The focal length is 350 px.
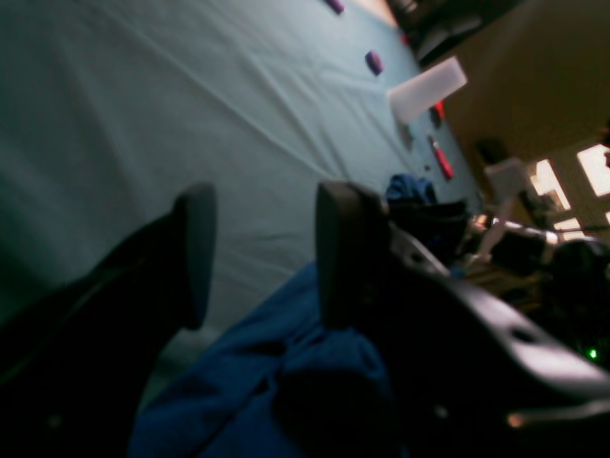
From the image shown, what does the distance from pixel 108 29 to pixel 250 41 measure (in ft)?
0.591

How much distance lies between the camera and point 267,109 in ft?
1.123

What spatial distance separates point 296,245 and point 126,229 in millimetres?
150

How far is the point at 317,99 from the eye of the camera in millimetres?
453

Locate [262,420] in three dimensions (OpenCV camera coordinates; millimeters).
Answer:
(-24, 106, 189)

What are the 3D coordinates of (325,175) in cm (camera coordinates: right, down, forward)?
(2.1, -6.0, 39.0)

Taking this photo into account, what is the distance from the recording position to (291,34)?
466mm

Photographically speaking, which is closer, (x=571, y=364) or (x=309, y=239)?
(x=571, y=364)

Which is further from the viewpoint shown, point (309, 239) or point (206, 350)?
point (309, 239)

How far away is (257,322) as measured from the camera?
0.221m

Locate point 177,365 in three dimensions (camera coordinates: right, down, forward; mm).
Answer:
(-66, 71, 173)

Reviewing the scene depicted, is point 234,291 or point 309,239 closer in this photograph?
point 234,291

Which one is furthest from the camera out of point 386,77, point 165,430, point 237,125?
point 386,77

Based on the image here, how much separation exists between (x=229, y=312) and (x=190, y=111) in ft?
0.497

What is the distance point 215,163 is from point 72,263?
129 mm

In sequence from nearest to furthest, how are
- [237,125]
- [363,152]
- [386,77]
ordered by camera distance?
[237,125] → [363,152] → [386,77]

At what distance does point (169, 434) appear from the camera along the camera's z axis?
5.93 inches

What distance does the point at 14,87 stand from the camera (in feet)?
0.515

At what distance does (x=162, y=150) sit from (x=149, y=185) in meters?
0.032

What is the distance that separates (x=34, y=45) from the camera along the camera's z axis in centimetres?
17.2

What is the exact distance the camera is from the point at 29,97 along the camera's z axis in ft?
0.530

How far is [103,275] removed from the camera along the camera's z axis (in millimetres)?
69
